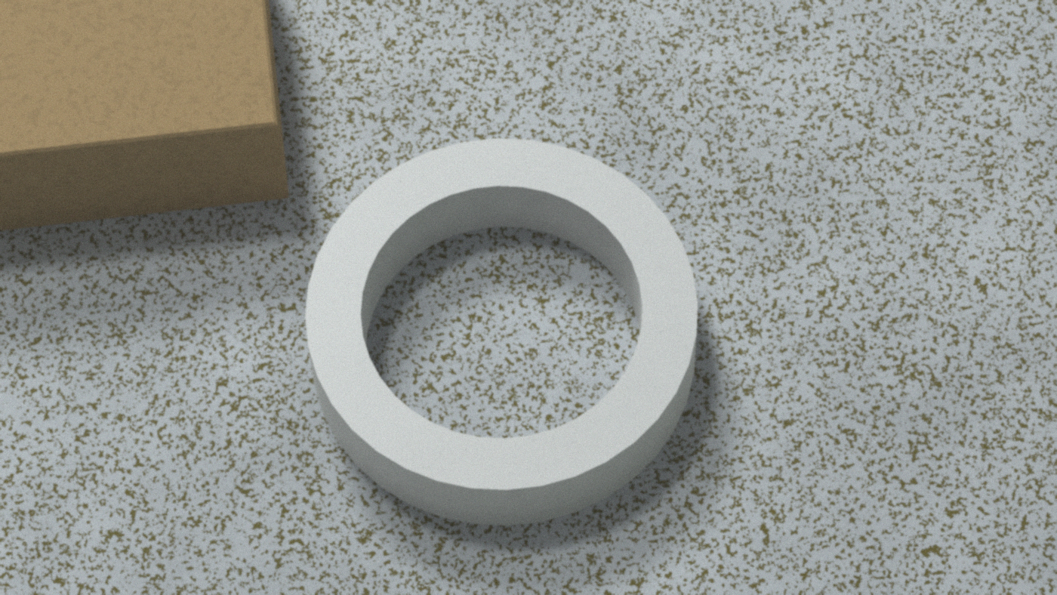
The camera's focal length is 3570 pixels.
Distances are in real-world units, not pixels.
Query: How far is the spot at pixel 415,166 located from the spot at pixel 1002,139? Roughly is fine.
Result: 168 millimetres.
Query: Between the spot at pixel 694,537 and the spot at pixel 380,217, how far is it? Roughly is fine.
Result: 122 millimetres.
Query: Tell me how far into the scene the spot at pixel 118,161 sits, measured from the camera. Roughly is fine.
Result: 974 millimetres.
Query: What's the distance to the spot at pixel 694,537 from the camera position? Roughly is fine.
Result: 957 millimetres.
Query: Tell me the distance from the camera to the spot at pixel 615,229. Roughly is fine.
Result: 972 millimetres.
